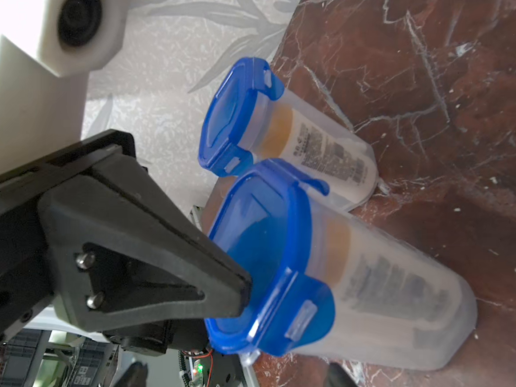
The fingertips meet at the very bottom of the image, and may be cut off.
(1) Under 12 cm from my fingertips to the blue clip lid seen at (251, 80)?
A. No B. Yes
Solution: A.
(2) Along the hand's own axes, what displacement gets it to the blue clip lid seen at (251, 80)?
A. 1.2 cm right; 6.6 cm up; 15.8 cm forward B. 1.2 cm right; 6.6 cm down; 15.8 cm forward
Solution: A.
